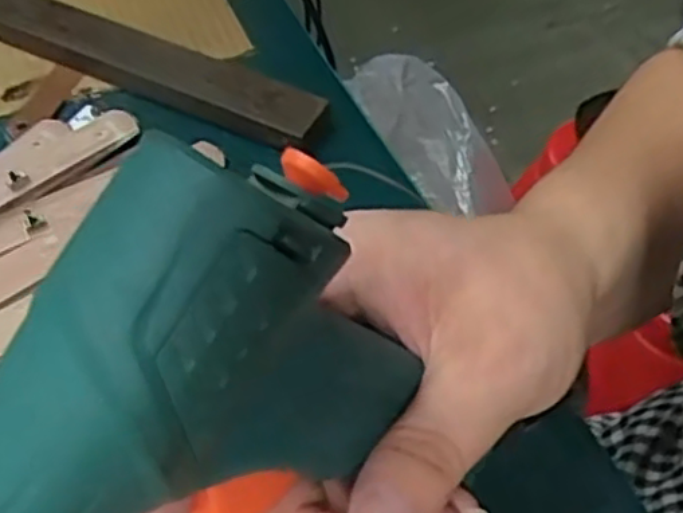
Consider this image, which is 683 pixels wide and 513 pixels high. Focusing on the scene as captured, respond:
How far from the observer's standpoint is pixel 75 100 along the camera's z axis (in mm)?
434

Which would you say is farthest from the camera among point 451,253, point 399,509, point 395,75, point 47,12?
point 395,75

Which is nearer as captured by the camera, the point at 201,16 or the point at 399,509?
the point at 399,509

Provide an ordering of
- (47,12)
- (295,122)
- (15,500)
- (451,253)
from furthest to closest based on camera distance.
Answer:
(47,12) → (295,122) → (451,253) → (15,500)

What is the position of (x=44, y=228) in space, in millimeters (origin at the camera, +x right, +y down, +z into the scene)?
(-127, -12, 355)

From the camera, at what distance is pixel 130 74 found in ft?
1.415

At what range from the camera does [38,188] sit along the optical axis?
359 millimetres

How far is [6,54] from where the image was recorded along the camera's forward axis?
0.456m

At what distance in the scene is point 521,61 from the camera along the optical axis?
5.820 ft

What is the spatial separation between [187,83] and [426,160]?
0.426 m

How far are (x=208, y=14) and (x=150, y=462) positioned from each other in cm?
39.0

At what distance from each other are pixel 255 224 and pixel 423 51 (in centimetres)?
157.5

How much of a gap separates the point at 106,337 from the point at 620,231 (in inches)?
6.77

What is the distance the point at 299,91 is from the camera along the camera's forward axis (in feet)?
1.374

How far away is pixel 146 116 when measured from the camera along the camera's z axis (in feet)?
1.422

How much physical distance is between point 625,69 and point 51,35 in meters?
1.416

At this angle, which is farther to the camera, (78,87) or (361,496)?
(78,87)

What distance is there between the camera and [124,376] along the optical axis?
135 millimetres

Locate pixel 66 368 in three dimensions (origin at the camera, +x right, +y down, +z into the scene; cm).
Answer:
(-4.5, 1.8, 13.4)

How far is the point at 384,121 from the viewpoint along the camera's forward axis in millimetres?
738

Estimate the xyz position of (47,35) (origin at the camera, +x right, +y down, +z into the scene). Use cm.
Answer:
(-15.7, -11.8, 44.6)

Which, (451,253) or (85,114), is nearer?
(451,253)

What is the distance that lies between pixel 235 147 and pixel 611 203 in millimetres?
204
